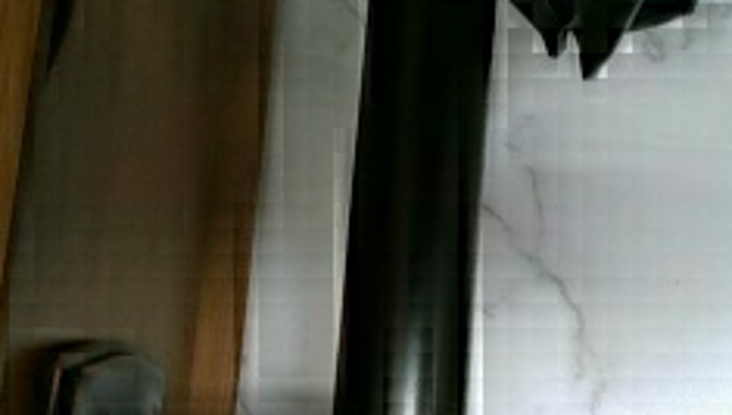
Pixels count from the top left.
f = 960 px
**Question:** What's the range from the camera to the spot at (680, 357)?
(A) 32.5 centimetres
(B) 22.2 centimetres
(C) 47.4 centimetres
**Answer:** (B) 22.2 centimetres

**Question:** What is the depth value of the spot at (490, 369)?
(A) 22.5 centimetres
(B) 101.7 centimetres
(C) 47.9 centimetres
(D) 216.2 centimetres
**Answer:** (A) 22.5 centimetres

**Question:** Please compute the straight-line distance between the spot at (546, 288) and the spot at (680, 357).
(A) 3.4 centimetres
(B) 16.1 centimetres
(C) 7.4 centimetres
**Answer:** (A) 3.4 centimetres

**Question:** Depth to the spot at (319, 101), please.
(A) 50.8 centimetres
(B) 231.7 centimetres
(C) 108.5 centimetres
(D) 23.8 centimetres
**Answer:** (D) 23.8 centimetres

